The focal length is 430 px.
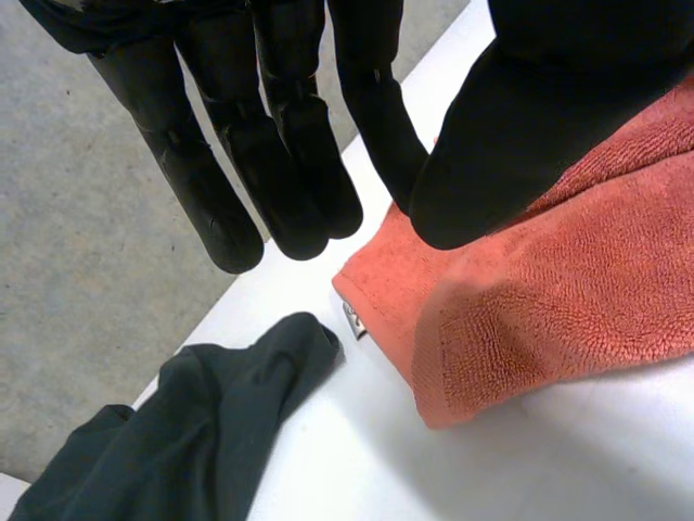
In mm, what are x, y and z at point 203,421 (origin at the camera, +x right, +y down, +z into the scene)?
(-111, 121, 325)

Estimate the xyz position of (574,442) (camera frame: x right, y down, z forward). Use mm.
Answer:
(98, 77, 183)

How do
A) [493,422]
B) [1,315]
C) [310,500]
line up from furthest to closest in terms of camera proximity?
1. [1,315]
2. [310,500]
3. [493,422]

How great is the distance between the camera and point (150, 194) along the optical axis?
1.915ft

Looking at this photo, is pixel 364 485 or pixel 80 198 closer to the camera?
pixel 364 485

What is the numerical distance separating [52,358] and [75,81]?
359mm

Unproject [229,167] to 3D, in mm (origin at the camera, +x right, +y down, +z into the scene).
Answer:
(-175, -142, 625)

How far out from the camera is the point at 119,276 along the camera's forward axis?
22.92 inches

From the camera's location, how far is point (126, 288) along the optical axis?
23.18 inches

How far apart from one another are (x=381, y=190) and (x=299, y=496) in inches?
12.45

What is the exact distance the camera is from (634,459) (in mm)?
167

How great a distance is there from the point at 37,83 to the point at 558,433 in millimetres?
640

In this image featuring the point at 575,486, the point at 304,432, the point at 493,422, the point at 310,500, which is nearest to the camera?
the point at 575,486

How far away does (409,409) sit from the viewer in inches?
9.82

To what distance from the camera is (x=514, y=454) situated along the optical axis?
7.70 inches

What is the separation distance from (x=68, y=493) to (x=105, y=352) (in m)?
0.330

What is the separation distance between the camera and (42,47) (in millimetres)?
506

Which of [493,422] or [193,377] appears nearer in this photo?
[493,422]

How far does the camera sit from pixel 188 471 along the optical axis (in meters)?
0.291

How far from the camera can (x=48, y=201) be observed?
0.532 meters

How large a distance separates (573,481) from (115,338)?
1.941ft

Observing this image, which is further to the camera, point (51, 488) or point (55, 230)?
point (55, 230)

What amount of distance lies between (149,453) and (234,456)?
6.1 cm
